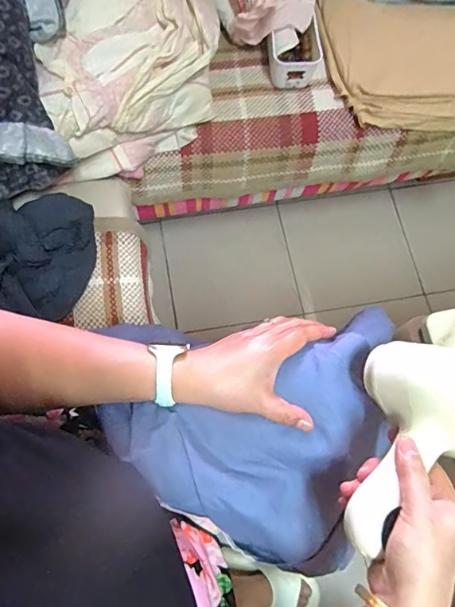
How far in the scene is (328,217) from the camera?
1.11 meters

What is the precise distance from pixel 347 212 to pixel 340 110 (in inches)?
13.60

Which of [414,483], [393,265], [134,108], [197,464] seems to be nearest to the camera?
[414,483]

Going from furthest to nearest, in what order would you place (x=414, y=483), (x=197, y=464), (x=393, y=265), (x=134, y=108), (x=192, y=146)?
(x=393, y=265) > (x=192, y=146) > (x=134, y=108) > (x=197, y=464) > (x=414, y=483)

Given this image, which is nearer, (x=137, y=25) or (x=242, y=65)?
(x=137, y=25)

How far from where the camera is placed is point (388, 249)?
1051 mm

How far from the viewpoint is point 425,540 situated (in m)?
0.32

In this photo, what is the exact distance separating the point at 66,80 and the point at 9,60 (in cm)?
8.6

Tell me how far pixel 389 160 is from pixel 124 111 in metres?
0.51

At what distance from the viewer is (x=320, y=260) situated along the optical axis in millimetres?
1089

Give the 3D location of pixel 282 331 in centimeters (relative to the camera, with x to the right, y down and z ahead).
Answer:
(5.7, 3.0, 45.7)

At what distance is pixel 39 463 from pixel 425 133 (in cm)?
83.1

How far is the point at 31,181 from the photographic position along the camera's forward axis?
628 mm

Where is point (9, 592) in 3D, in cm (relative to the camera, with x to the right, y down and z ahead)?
(-11.1, 14.6, 21.5)

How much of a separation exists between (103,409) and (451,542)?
0.33 metres

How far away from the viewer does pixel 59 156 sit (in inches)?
23.83

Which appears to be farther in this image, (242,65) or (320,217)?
(320,217)

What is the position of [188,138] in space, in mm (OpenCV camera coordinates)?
(-66, -278, 745)

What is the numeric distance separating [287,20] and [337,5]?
13.4 centimetres

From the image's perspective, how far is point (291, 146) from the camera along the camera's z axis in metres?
0.79

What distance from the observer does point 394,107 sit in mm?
769

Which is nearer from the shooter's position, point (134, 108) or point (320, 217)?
point (134, 108)

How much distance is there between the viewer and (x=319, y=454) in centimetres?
43.6
